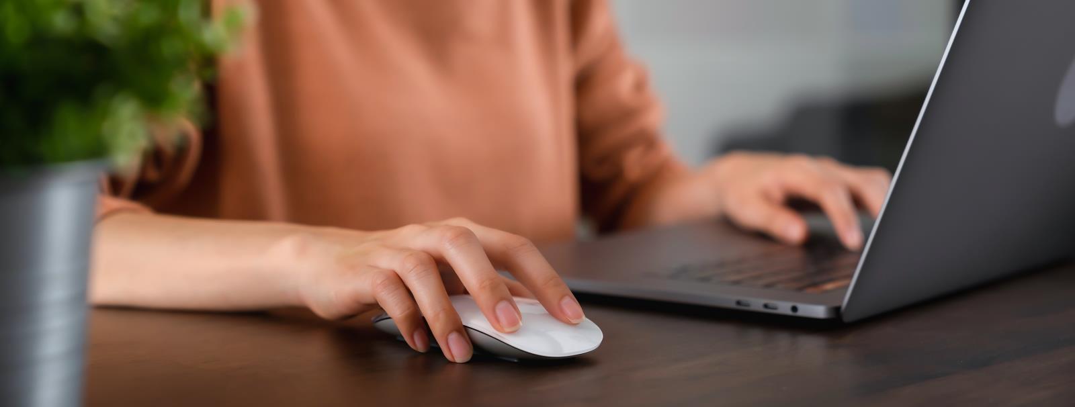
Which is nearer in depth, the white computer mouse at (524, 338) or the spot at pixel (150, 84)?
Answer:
the spot at pixel (150, 84)
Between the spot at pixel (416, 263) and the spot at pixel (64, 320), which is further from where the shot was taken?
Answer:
the spot at pixel (416, 263)
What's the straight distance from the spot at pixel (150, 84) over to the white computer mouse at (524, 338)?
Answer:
approximately 25 cm
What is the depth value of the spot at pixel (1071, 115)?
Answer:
approximately 85 cm
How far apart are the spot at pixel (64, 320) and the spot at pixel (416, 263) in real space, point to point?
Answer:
approximately 22 cm
